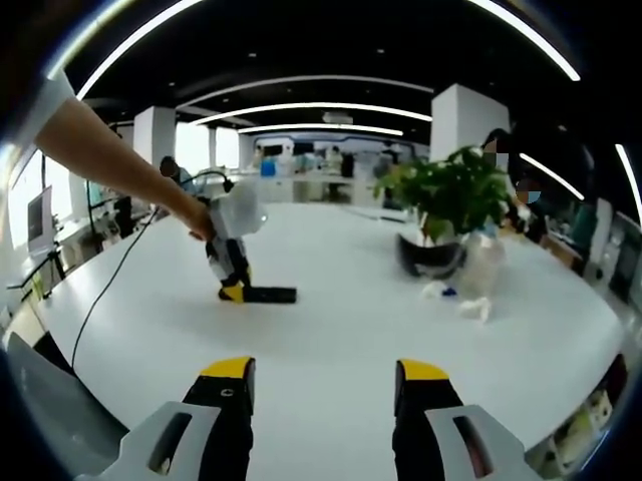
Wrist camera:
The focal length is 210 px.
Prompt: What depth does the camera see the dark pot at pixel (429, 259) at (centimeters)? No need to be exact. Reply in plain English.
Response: Along the camera's viewing axis, the dark pot at pixel (429, 259) is 44 centimeters out.

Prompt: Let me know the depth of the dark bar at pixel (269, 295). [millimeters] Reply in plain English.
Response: The dark bar at pixel (269, 295) lies at roughly 362 millimeters from the camera.

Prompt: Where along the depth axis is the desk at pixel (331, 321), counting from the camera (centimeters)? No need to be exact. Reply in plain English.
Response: Seen from the camera, the desk at pixel (331, 321) lies at a depth of 33 centimeters.

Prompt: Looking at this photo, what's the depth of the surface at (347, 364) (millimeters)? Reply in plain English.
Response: In camera coordinates, the surface at (347, 364) has a depth of 251 millimeters.

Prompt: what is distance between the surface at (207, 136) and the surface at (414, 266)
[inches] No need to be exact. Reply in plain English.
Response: The surface at (414, 266) lies at a distance from the surface at (207, 136) of about 225 inches.

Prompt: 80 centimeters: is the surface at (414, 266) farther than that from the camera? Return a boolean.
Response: False

